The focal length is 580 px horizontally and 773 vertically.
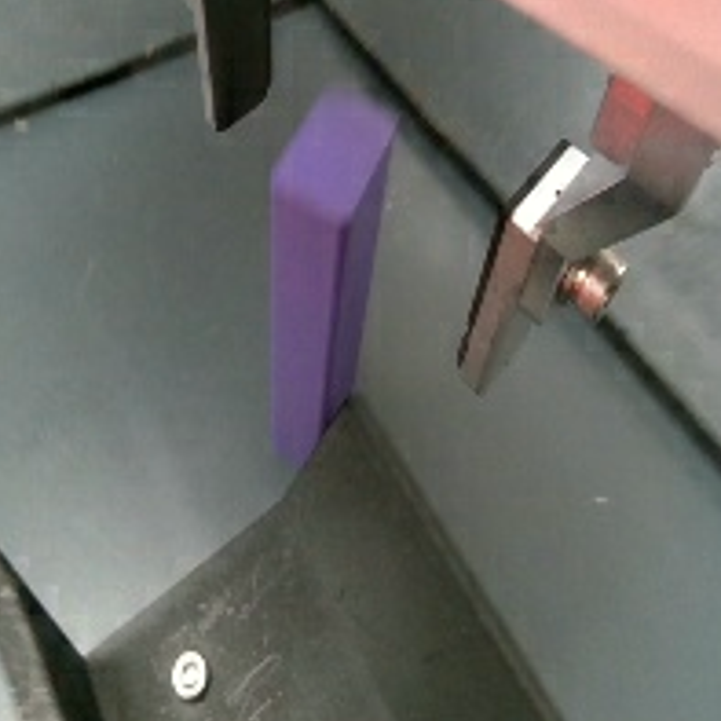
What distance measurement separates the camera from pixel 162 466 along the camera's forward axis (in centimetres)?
20.4

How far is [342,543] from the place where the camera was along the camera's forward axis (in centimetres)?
18.3

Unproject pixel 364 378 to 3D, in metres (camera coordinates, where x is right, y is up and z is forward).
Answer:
(0.001, -0.005, 0.232)

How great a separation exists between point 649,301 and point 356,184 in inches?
6.28

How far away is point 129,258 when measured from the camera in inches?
9.58

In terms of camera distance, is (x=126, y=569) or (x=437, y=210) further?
(x=437, y=210)

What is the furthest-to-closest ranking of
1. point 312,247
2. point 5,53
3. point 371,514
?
1. point 5,53
2. point 371,514
3. point 312,247

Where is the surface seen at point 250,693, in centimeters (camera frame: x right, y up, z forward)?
(-3.3, -7.4, 17.0)

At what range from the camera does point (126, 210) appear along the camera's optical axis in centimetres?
25.5

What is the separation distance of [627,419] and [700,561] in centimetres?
4.5

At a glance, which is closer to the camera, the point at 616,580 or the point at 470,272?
the point at 616,580

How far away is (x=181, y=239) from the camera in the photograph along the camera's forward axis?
0.25 metres

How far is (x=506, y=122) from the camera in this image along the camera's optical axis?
27.2cm

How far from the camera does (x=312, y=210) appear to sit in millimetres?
131

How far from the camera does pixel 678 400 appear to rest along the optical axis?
0.23 meters

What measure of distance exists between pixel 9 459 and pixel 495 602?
0.17 meters

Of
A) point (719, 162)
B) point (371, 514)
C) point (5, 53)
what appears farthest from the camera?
point (5, 53)

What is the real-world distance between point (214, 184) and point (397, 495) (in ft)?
0.51

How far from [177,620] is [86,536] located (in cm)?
4.2

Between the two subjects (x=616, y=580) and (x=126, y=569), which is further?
(x=616, y=580)

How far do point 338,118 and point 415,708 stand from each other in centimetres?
12.5

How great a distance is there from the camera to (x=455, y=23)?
283 millimetres

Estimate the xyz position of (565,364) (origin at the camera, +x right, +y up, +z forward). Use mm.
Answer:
(85, -1, 248)
